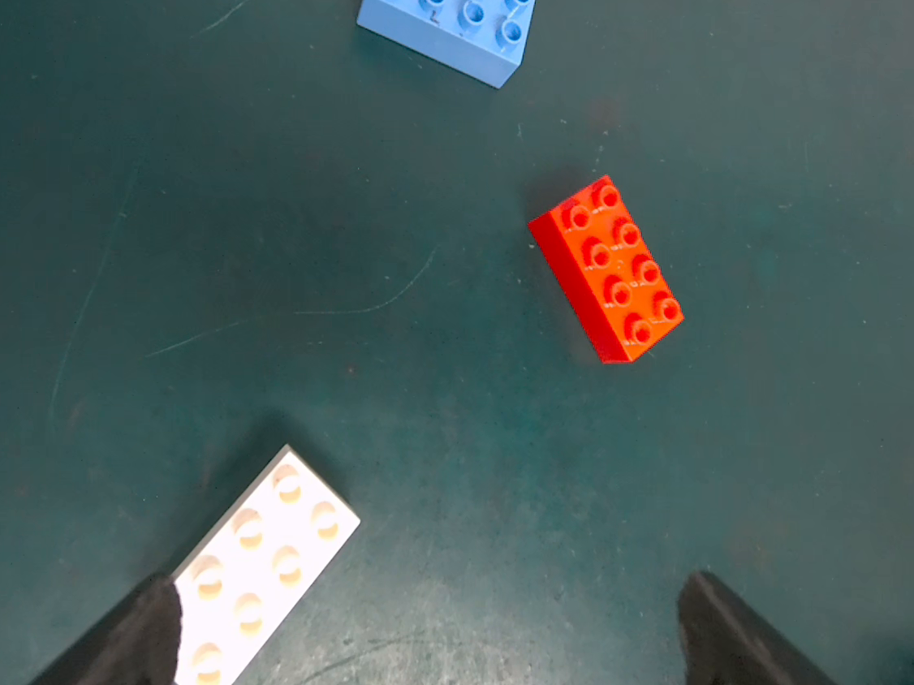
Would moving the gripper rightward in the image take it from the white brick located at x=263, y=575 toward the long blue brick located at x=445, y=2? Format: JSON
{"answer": "yes"}
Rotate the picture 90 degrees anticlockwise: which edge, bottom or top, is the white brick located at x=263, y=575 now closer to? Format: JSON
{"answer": "bottom"}
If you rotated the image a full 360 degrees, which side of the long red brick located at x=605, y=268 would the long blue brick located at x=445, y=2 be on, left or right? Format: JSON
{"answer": "left"}
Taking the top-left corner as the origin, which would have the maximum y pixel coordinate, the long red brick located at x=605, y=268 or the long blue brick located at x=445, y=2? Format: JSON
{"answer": "the long red brick"}
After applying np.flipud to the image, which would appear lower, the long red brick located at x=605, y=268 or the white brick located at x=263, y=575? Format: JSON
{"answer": "the long red brick"}
